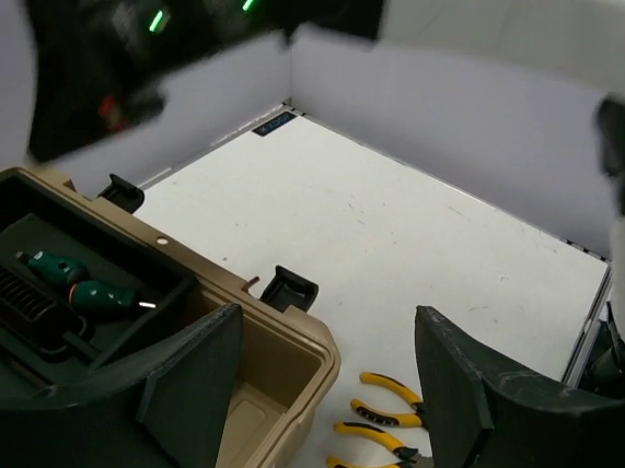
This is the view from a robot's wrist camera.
### Report the depth value at the green-handled screwdriver at pixel (x=93, y=297). In cm, please. Leave out the unit.
39.7

### Report the depth value at the black latch at pixel (x=123, y=194). In cm, please. Leave out the unit.
51.6

### Report the depth value at the yellow-and-black pliers at pixel (x=414, y=465). In cm, please. Leave out the unit.
46.5

### Give me the longest visible dimension of the green-handled screwdriver at pixel (x=93, y=297). In cm, please. Leave out the unit.
6.3

### Confirm or deny: the green-handled screwdriver at pixel (x=93, y=297) is wider than 1.2 centimeters.
Yes

